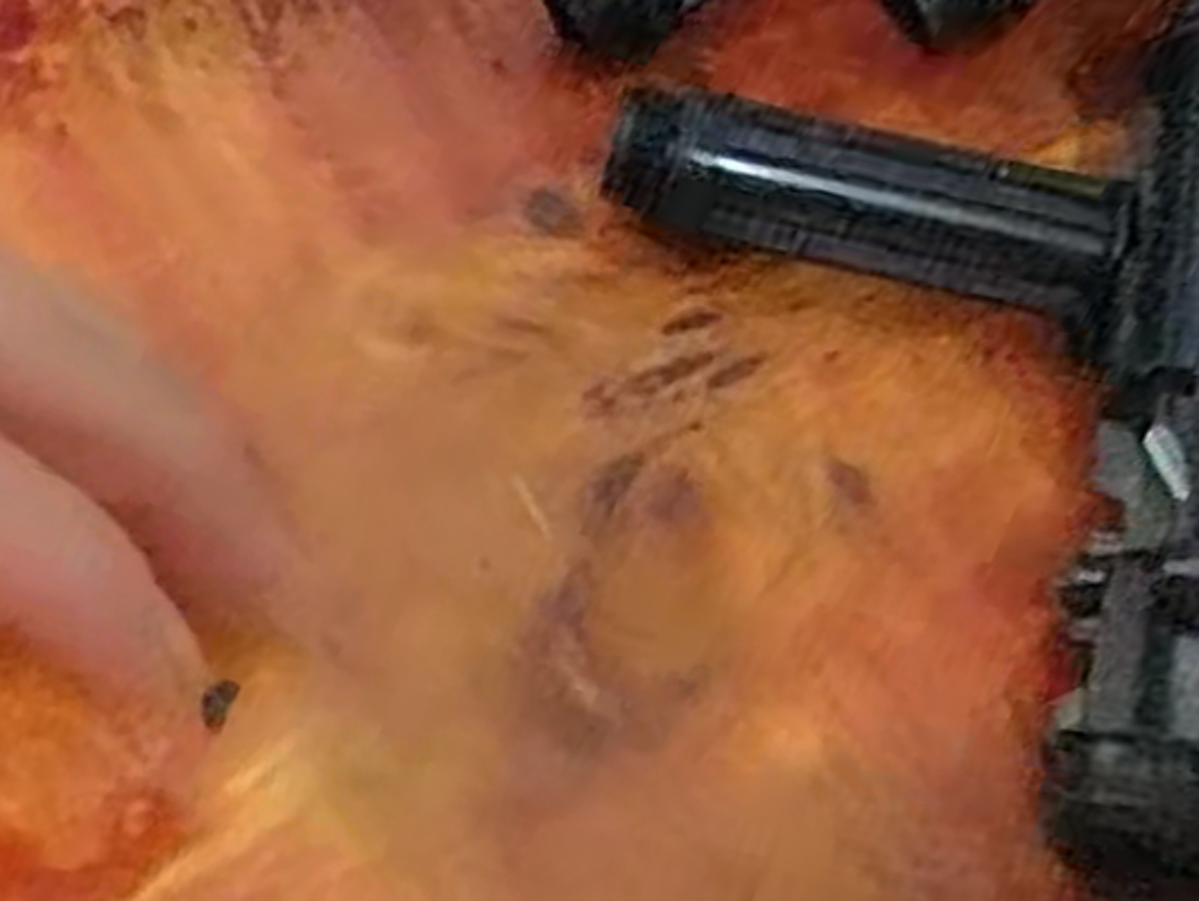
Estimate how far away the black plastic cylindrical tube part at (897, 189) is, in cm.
27.7
